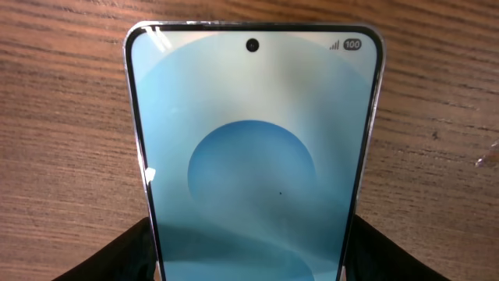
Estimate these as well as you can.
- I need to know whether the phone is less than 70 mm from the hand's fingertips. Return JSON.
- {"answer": true}
